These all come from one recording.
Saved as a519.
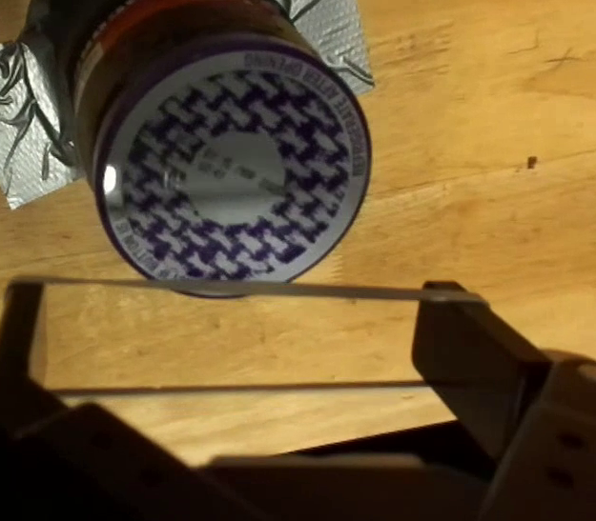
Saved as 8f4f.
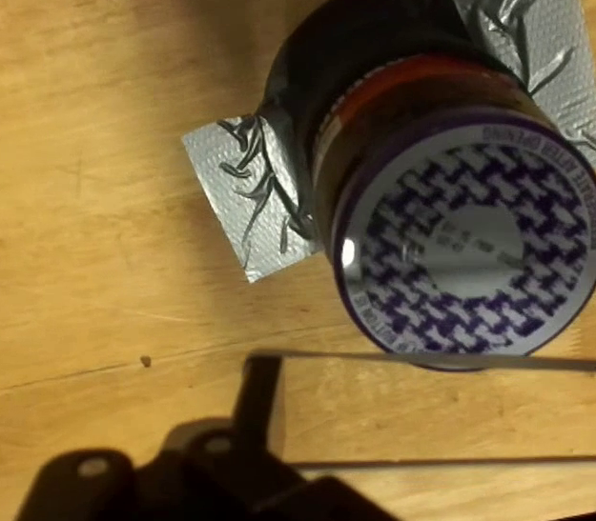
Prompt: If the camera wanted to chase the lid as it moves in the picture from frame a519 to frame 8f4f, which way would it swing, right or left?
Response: right

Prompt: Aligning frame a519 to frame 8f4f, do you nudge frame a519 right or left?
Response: right

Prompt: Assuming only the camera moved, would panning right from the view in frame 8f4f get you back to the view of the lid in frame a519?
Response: yes

